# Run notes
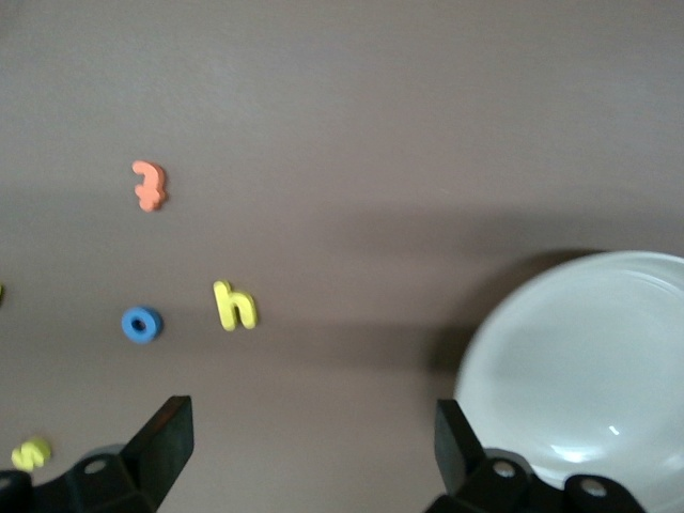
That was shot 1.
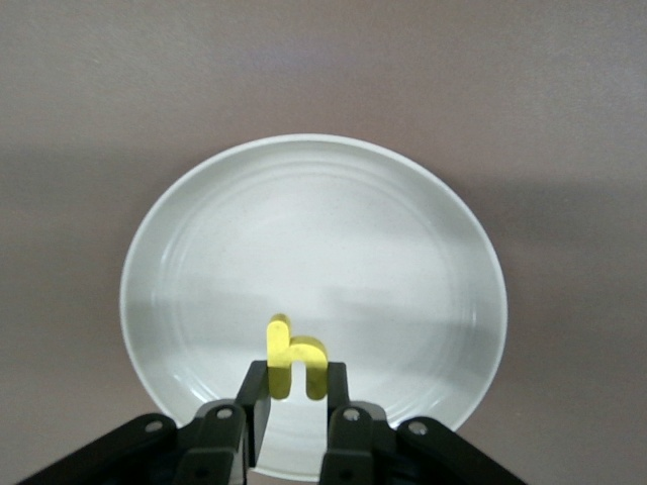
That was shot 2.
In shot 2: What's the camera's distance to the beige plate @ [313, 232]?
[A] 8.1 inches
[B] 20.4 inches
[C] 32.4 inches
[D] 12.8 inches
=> A
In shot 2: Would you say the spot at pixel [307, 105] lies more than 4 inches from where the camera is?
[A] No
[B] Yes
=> B
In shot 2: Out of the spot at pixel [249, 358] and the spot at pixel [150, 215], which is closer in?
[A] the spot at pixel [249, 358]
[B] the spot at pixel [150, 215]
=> B
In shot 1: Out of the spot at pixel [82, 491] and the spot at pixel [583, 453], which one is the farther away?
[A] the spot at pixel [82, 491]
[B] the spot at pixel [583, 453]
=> B
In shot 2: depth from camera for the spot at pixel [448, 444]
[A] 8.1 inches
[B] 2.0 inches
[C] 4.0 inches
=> C
